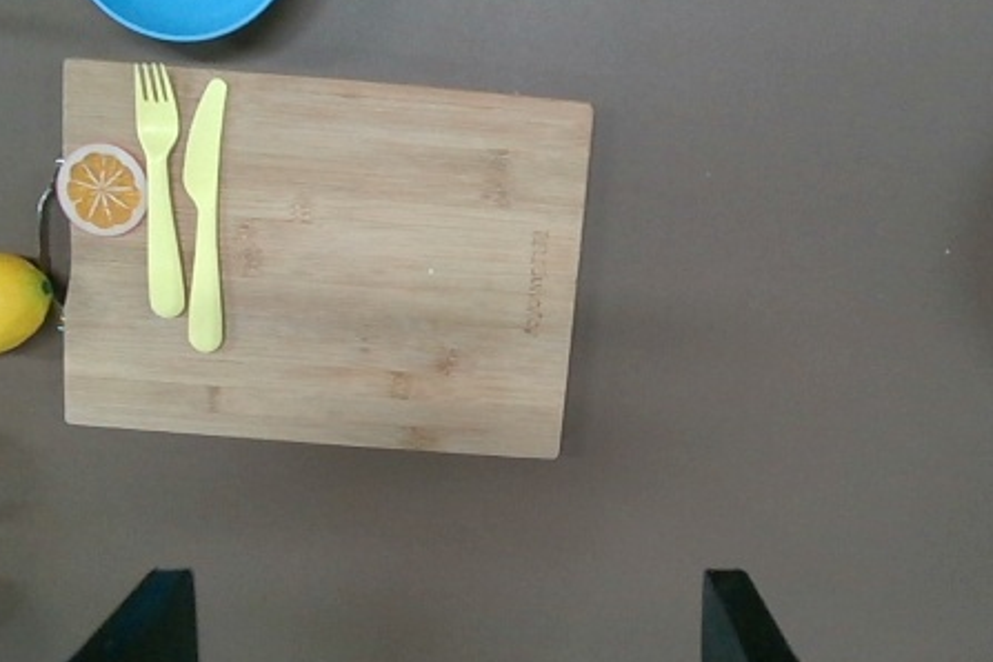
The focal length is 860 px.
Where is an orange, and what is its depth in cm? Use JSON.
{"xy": [101, 185], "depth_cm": 53.6}
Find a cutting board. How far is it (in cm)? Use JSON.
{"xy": [400, 221], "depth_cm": 55.0}
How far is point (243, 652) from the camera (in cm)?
60.7
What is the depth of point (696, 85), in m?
0.554
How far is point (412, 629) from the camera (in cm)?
60.9
